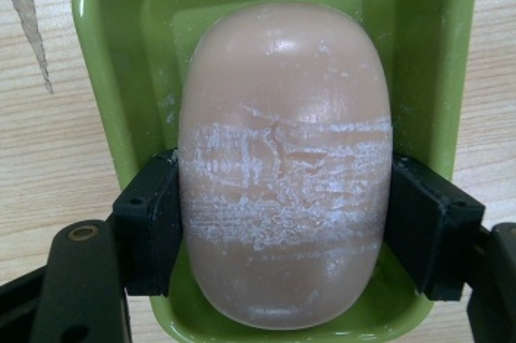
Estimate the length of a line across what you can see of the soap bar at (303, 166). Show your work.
Real size ≈ 5.3 cm
Edges: (179, 166), (389, 166)
Size in the image = 389 − 179 = 210 px
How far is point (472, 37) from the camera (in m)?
0.107
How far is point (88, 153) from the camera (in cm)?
12.6
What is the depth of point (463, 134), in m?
0.118
